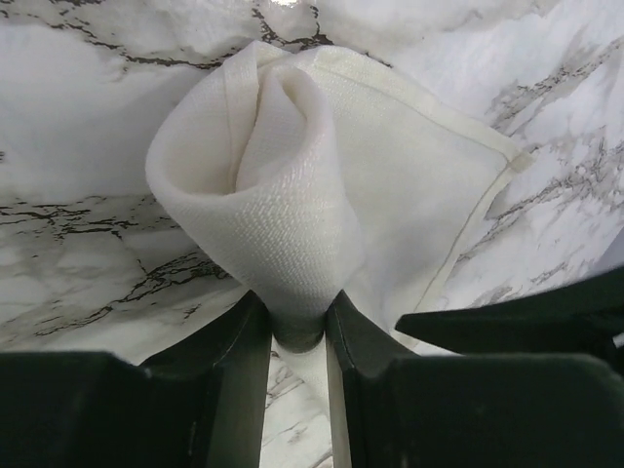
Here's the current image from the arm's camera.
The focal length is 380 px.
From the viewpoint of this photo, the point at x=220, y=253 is 9.8 centimetres away.
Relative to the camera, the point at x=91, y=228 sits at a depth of 10.7 centimetres.
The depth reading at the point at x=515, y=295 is 39.9 centimetres.
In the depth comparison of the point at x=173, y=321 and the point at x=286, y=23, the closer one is the point at x=286, y=23.
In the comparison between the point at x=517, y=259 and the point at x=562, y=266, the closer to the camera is the point at x=517, y=259.
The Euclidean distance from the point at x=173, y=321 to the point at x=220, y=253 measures 6.0 centimetres.
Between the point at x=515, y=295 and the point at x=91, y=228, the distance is 40.5 centimetres.
